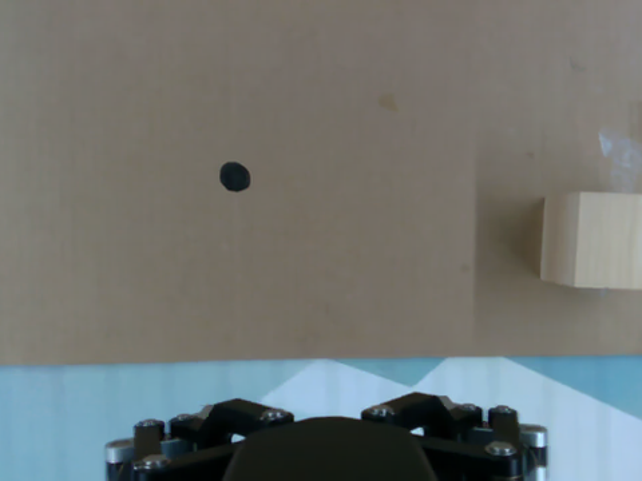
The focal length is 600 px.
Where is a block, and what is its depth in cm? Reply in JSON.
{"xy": [607, 229], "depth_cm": 38.0}
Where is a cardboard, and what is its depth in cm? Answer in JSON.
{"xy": [408, 114], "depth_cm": 43.7}
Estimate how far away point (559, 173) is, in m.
0.440
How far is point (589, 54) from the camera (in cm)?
44.0
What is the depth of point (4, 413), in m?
0.444
